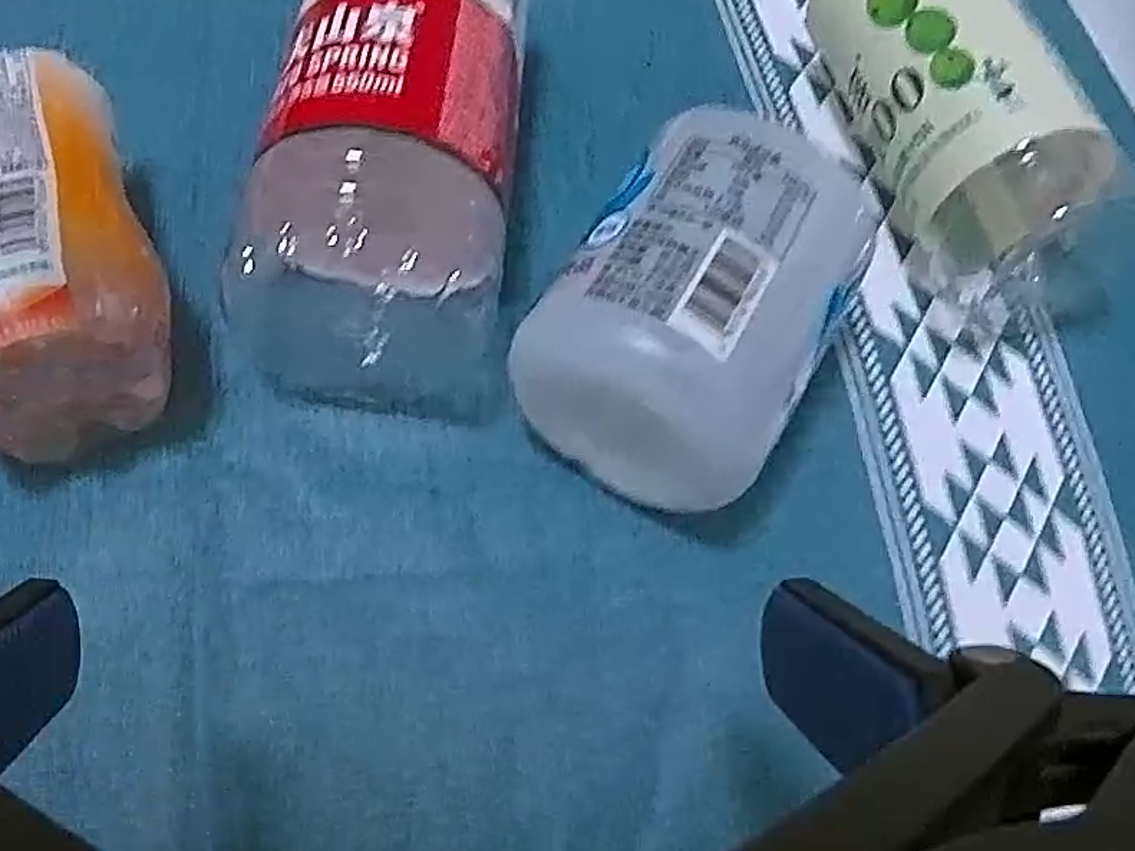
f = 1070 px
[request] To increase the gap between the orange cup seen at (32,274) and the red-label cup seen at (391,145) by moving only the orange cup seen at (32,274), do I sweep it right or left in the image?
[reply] left
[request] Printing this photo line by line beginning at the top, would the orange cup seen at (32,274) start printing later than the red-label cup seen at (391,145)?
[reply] yes
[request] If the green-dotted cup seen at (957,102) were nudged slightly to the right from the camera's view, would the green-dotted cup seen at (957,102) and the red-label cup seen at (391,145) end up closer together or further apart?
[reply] further apart
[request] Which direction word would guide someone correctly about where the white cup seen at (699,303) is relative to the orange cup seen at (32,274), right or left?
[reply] right
